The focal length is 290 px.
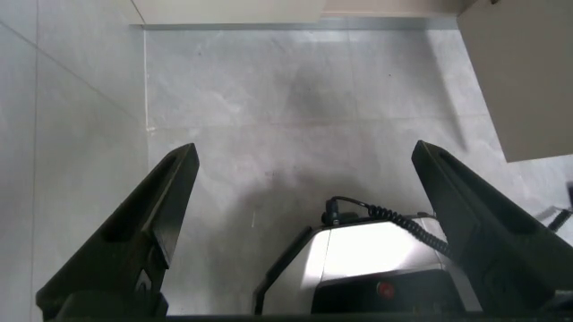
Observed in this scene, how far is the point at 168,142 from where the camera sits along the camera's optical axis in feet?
2.403

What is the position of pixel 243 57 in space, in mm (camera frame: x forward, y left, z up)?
(767, 112, 278)

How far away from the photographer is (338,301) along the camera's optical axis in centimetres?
51.9

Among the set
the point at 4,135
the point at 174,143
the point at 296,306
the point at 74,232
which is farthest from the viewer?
the point at 174,143

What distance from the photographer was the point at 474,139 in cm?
87.2

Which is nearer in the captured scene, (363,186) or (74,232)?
(74,232)

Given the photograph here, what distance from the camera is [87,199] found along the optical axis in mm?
441

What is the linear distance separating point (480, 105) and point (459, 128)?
104 millimetres

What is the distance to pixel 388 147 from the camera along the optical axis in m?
0.826

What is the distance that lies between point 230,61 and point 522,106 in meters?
0.714

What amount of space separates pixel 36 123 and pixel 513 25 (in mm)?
903

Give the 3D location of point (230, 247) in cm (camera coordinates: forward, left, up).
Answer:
(75.4, 14.5, -21.6)

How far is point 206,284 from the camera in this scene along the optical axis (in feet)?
2.446

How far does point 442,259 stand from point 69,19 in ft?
2.382

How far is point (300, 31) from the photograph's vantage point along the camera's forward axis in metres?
0.794

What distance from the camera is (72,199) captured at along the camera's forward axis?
1.310 feet

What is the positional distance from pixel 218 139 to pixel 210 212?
18.9 centimetres

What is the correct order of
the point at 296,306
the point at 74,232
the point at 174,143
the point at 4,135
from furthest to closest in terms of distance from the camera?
the point at 174,143, the point at 296,306, the point at 74,232, the point at 4,135

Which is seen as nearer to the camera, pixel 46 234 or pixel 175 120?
pixel 46 234

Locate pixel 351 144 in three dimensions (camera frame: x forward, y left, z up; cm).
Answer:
(80.9, -17.8, 5.3)

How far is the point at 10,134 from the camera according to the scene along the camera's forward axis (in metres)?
0.296

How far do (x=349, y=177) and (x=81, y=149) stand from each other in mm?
610
